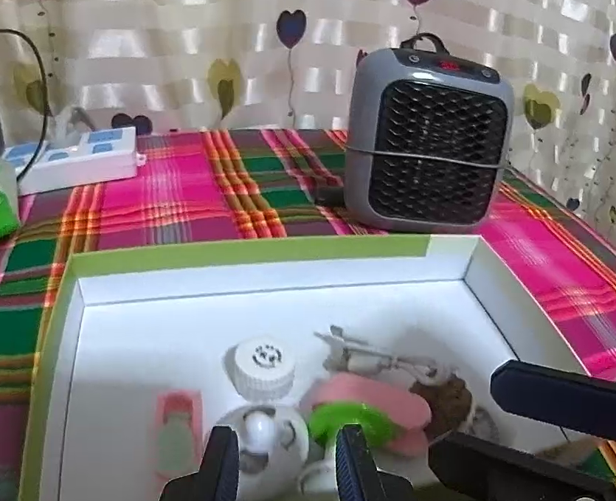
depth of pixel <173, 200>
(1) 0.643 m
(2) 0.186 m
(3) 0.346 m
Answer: 3
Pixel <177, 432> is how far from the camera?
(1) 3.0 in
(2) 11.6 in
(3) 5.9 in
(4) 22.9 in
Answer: 3
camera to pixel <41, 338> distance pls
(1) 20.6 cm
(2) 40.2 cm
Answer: 1
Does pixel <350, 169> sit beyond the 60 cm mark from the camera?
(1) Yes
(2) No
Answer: 2
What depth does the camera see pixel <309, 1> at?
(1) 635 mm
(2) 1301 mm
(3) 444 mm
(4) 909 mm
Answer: 3
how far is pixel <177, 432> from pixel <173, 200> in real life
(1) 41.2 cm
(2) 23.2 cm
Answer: 2
